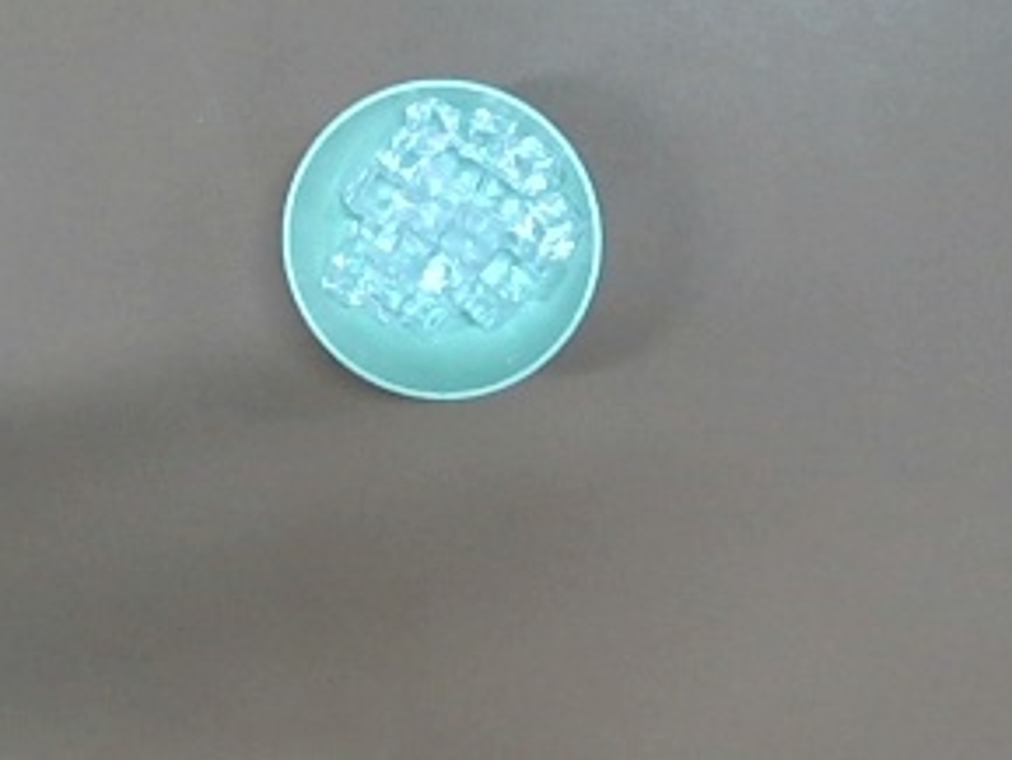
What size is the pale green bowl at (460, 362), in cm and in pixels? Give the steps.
Physical span ≈ 13.4 cm
Edge pixels: (442, 82), (442, 397)
Apparent span = 397 − 82 = 315 px
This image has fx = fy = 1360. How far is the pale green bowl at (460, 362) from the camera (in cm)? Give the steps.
Depth = focal length × physical span / apparent span = 1360 × 13.4 / 315 = 57.9 cm
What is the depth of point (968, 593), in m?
0.63
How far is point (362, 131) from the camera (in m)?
0.57
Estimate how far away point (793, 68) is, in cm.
59.3
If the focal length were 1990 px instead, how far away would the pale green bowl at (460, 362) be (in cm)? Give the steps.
Depth = focal length × physical span / apparent span = 1990 × 13.4 / 315 = 84.7 cm
